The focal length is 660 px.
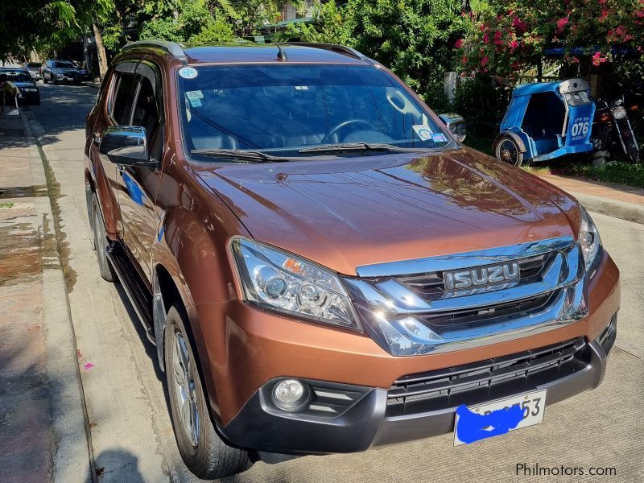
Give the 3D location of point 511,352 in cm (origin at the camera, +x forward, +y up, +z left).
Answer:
(246, -41, -71)

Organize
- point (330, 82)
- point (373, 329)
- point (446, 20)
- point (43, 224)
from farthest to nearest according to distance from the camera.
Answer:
point (446, 20) → point (43, 224) → point (330, 82) → point (373, 329)

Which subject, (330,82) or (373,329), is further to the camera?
(330,82)

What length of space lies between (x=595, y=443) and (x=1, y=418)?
2.97 metres

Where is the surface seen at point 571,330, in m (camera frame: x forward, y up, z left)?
(2.59, -0.35, -0.98)

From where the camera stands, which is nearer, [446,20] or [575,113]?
[575,113]

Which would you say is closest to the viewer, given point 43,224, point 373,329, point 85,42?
point 373,329

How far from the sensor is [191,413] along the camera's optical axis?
281 centimetres

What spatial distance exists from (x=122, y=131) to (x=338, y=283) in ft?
5.54

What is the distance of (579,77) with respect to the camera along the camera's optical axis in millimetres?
10289

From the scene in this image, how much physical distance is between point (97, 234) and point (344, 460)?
3.49 metres

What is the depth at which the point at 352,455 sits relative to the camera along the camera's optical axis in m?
3.09

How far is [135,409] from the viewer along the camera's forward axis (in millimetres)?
3582

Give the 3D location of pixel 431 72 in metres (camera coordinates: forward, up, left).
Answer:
(14.98, 3.87, -2.51)

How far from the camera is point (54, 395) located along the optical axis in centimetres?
359

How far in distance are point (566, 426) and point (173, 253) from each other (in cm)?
213

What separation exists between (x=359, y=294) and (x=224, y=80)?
1.91 m

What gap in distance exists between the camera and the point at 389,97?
4074 millimetres

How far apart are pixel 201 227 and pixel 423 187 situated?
1.03 meters

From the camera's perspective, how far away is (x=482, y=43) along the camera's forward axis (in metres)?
11.8

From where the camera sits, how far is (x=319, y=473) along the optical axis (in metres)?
2.96

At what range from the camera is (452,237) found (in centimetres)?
246

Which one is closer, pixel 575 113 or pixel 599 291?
pixel 599 291
